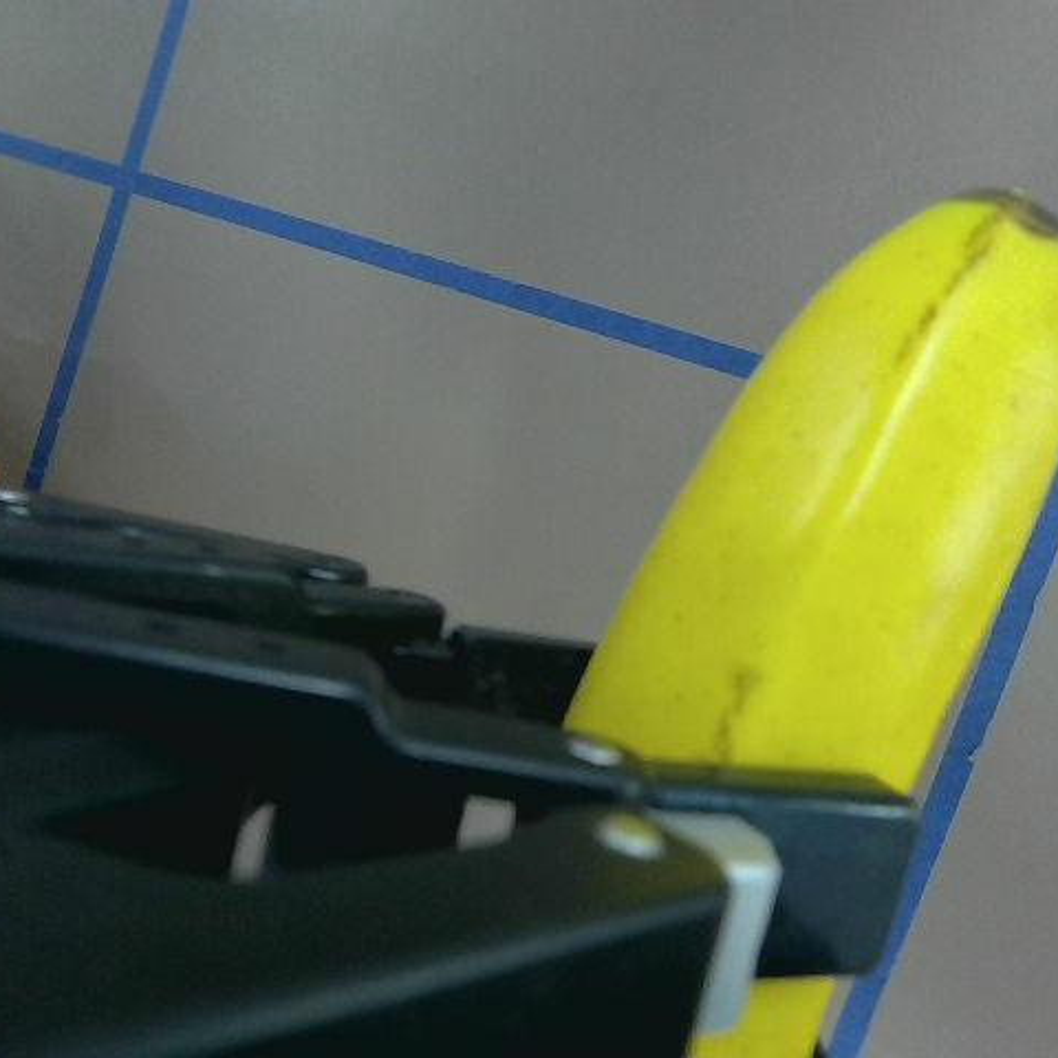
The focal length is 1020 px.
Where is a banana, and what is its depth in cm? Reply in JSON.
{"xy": [805, 616], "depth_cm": 11.1}
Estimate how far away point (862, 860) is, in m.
0.099
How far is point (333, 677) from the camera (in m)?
0.086
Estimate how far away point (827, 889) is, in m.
0.099
